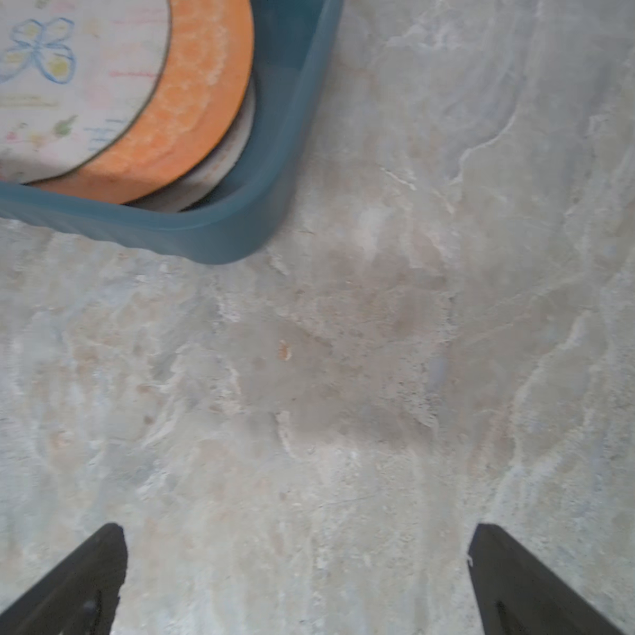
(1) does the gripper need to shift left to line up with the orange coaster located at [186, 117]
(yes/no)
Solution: yes
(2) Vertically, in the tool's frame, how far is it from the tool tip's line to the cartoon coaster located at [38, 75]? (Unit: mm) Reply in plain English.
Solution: In the end effector frame, the vertical misalignment between the approach axis and the cartoon coaster located at [38, 75] is 124 mm up.
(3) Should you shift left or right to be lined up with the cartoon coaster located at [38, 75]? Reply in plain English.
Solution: Relative to the gripper, the cartoon coaster located at [38, 75] is on the left.
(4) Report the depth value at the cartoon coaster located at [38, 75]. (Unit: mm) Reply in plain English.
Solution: The cartoon coaster located at [38, 75] sits 235 mm from the camera.
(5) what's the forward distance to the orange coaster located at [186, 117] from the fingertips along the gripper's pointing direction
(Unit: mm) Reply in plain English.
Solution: Only counting the approach direction, the orange coaster located at [186, 117] is forward of the fingertip plane by 187 mm.
